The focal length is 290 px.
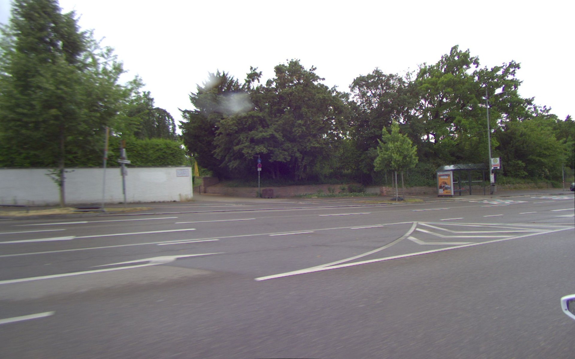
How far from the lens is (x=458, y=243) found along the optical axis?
7019 mm

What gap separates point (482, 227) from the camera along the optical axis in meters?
9.48

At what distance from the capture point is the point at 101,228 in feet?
27.3

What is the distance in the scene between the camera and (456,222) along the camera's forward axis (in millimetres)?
10524

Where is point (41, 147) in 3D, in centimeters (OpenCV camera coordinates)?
(-1076, -144, 1279)

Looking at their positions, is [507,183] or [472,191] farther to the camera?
[507,183]

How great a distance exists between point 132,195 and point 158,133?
269 inches

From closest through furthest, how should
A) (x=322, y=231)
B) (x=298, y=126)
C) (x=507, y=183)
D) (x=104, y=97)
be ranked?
(x=322, y=231)
(x=104, y=97)
(x=298, y=126)
(x=507, y=183)

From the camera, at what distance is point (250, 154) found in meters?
26.0

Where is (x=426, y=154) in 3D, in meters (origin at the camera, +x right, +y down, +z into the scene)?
(16.47, -3.20, 35.51)

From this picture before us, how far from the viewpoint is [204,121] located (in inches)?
1230

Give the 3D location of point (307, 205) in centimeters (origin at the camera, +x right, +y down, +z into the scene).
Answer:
(99, 128, 1667)

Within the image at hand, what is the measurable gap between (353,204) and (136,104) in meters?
17.8

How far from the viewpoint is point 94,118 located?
1356cm

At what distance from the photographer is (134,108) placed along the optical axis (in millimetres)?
22574

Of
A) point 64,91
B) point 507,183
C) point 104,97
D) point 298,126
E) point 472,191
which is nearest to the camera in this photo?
point 64,91

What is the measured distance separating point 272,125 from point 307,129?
3.85 metres

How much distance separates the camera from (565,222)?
10.6m

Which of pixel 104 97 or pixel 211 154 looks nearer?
pixel 104 97

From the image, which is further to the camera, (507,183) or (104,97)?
(507,183)

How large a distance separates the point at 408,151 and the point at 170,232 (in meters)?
17.7

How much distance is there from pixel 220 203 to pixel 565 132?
6211 cm

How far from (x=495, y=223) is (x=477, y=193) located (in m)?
18.2
